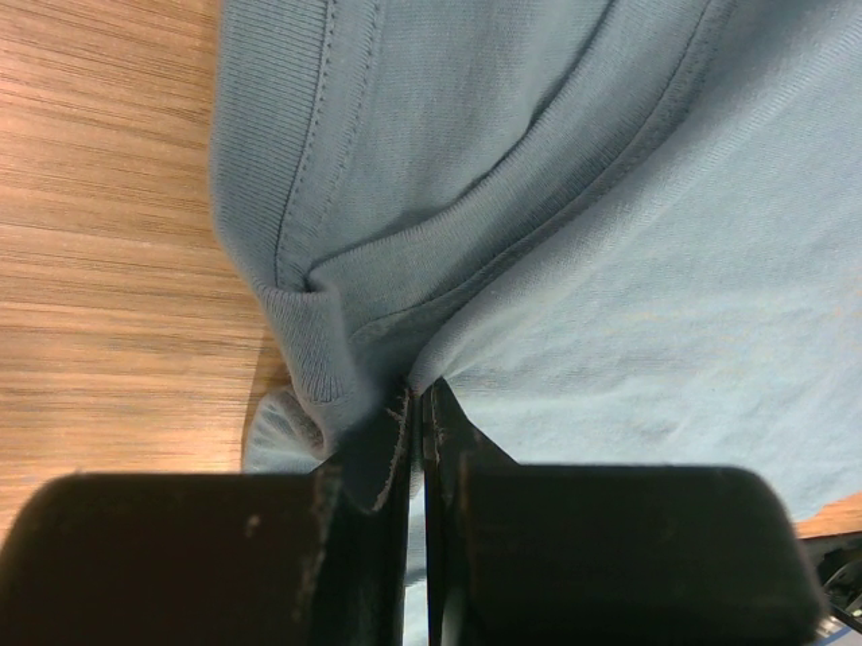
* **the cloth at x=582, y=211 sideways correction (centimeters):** right 4.1
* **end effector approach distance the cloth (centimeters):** 2.4
